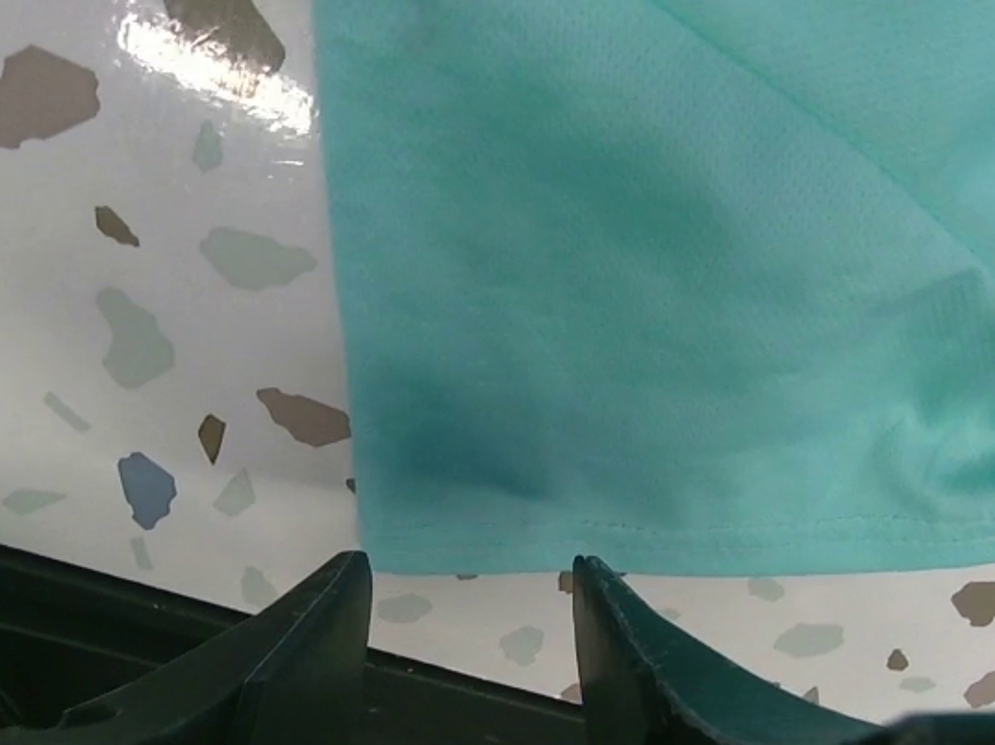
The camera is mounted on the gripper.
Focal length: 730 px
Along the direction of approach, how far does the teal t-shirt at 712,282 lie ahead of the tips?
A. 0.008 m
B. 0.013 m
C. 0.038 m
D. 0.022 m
C
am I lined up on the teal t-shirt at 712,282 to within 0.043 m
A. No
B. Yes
A
